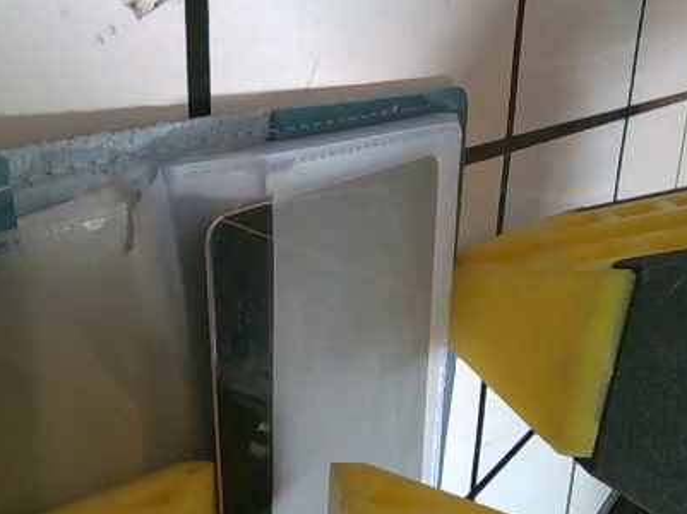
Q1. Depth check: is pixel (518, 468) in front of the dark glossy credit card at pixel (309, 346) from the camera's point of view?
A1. No

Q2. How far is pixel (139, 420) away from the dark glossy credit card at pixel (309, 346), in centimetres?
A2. Approx. 2.7 centimetres

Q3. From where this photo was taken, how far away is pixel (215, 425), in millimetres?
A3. Approx. 88 millimetres

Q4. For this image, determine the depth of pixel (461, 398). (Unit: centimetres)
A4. Approx. 17.8 centimetres

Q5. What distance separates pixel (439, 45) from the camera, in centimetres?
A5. Approx. 13.3 centimetres

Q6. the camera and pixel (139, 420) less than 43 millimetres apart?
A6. No

